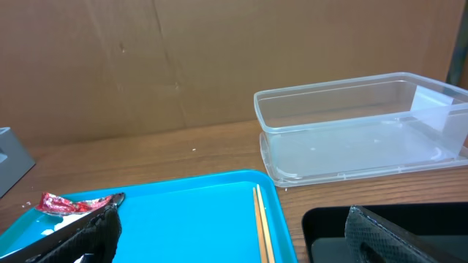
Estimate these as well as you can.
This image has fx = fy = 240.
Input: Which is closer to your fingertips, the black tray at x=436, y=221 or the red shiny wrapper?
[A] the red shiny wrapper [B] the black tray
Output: B
